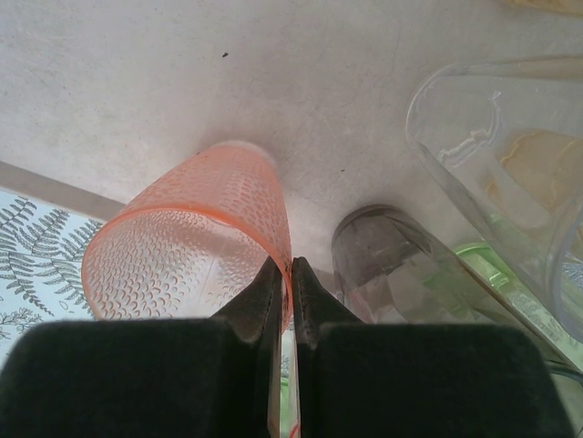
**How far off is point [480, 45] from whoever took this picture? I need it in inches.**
7.6 in

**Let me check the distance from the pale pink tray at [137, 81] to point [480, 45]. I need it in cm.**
18.5 cm

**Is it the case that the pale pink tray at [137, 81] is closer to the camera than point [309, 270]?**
no

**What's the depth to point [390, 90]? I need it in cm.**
20.0 cm

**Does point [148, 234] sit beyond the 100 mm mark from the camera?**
yes

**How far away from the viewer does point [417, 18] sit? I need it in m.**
0.184 m

